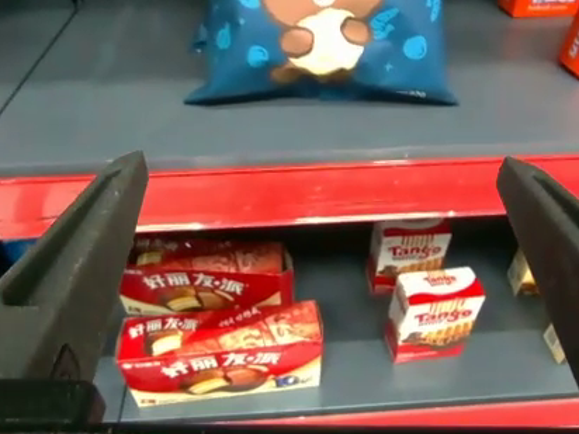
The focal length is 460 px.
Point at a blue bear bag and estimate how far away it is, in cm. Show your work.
Location: (321, 28)
Edge pixels: (207, 16), (441, 16)
Apparent span = 441 - 207 = 234 px
Real span ~ 17.4 cm
Distance = focal length * real span / apparent span = 460 * 17.4 / 234 = 34.2 cm
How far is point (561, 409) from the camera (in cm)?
60.6
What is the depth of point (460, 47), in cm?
44.6
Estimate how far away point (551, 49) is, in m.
0.439
